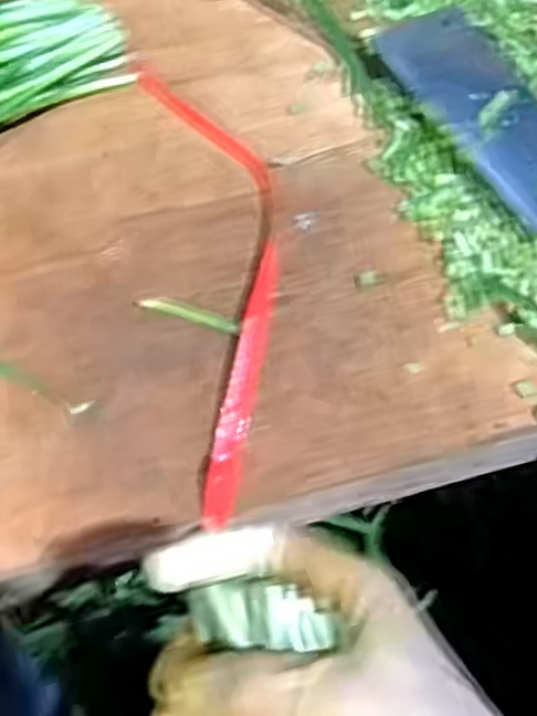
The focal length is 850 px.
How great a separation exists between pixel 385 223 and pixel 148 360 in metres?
0.159

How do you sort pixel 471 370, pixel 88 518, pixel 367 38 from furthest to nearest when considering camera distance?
pixel 367 38, pixel 471 370, pixel 88 518

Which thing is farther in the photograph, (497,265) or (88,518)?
(497,265)

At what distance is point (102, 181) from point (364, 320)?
0.576 feet

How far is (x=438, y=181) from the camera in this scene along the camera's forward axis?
501 mm

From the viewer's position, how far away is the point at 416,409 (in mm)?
449

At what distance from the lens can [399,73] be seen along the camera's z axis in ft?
1.718

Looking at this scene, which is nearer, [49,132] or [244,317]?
[244,317]

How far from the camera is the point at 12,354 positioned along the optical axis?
1.476ft

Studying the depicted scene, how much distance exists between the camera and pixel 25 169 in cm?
49.4

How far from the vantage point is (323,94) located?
0.532m

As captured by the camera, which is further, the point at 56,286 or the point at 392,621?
the point at 56,286

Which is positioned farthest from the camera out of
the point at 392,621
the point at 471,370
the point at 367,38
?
the point at 367,38

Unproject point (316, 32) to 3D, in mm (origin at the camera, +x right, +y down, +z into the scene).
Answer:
(32, -216, 545)

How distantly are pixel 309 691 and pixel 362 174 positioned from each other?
0.329 m

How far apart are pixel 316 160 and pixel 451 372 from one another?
154 millimetres

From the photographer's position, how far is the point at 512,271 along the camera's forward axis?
48.2cm

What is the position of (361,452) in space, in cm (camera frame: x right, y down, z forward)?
(4.7, 4.7, 44.1)

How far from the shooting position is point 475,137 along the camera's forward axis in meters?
0.503

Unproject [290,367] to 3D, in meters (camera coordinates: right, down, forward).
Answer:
(0.011, 0.004, 0.455)

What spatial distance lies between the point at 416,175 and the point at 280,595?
30.0cm

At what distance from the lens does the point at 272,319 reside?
0.460 m

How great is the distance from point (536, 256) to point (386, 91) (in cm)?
14.0
